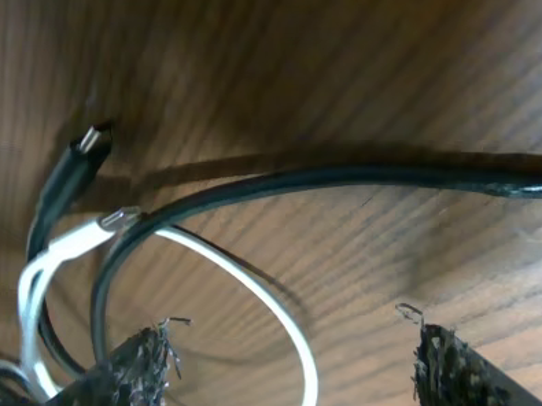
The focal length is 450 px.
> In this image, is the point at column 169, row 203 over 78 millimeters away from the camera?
Yes.
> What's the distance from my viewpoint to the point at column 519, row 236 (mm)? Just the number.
82
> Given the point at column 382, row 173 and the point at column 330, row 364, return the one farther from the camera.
point at column 330, row 364
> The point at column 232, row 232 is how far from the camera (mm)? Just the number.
110
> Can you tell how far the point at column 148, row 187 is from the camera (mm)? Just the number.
110
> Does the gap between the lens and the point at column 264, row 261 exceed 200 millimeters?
No.
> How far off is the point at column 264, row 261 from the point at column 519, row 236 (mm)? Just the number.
58
